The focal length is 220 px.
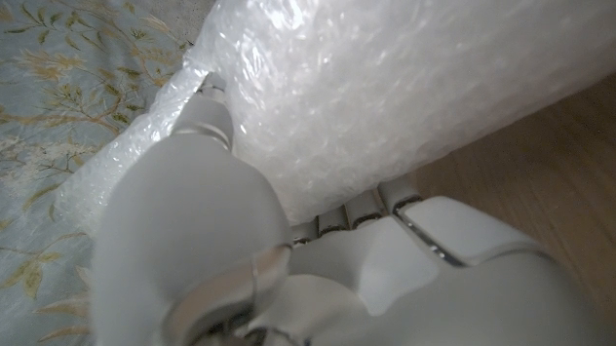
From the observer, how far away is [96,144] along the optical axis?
1.291 ft

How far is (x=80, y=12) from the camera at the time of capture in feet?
1.889

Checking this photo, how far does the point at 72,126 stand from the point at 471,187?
0.610 m

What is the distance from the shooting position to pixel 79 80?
45.4 cm

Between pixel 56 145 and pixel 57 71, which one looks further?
pixel 57 71

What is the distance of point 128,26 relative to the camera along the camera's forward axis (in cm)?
65.0

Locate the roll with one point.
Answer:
(387,105)

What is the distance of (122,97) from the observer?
1.594 feet

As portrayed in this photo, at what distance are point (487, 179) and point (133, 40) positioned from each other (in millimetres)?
867

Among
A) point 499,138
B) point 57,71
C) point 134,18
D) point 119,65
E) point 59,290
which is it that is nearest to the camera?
point 499,138

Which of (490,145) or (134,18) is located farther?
(134,18)

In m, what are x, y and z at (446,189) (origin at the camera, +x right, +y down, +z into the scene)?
(0.119, 0.013, 0.188)

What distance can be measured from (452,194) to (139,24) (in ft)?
3.069

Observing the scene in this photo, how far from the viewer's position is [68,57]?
0.475m

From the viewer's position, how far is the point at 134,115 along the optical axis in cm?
47.4

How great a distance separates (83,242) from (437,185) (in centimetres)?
46.0

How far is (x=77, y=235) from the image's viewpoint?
303 millimetres

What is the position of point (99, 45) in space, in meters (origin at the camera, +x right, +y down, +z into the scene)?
(-0.523, -0.294, 0.541)
